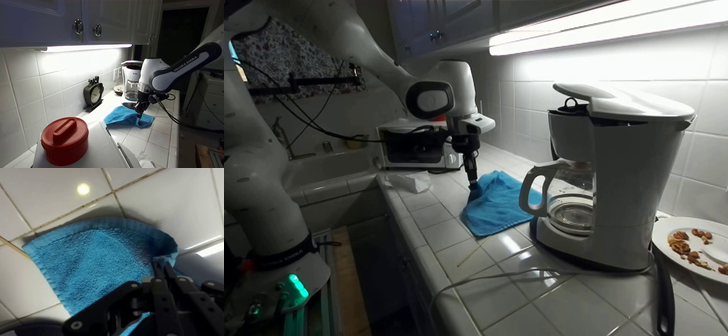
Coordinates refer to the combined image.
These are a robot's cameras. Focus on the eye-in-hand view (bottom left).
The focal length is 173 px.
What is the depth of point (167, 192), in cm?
20.3
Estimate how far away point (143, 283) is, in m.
0.131
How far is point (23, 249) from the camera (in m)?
0.218
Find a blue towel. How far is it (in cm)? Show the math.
Location: (91, 267)
Opposite edges: (47, 280), (153, 227)
Size in pixels = sqrt((153 - 47)^2 + (280 - 227)^2) = 119 px
Real size: about 15.6 cm
Depth = focal length * real size / size in pixels = 173 * 15.6 / 119 = 22.7 cm
